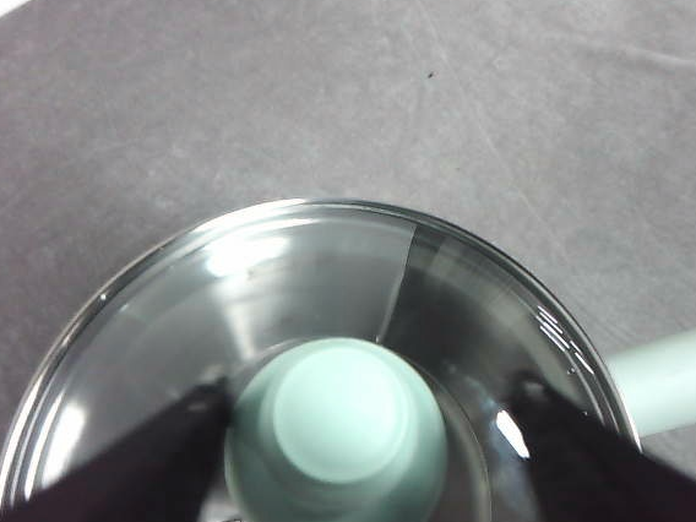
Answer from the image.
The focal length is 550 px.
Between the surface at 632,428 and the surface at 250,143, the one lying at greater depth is the surface at 250,143.
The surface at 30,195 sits 34.6 centimeters from the camera.
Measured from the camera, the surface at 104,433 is 15.4 centimeters away.
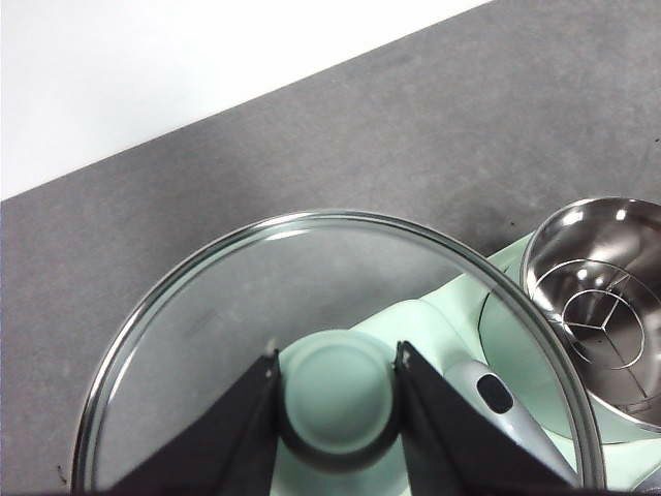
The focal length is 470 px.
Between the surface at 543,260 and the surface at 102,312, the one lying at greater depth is the surface at 102,312.
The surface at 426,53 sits 59.3 centimeters from the camera.
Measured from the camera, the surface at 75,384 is 40.3 centimeters away.
